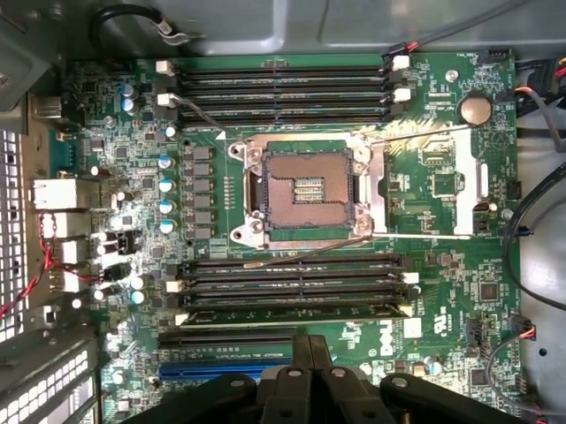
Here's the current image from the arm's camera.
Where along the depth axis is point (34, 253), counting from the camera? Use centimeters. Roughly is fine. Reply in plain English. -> It's roughly 20cm from the lens.
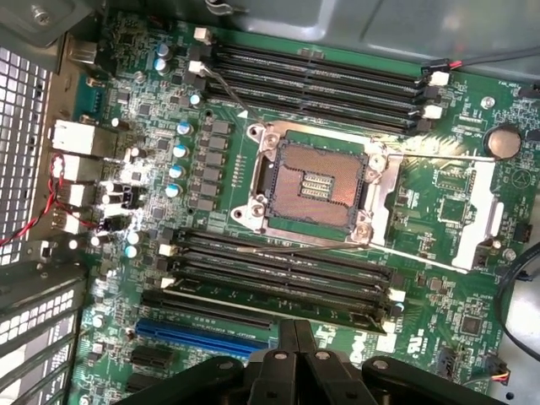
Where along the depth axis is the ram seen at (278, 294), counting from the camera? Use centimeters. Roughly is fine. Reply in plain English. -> It's roughly 22cm from the lens.
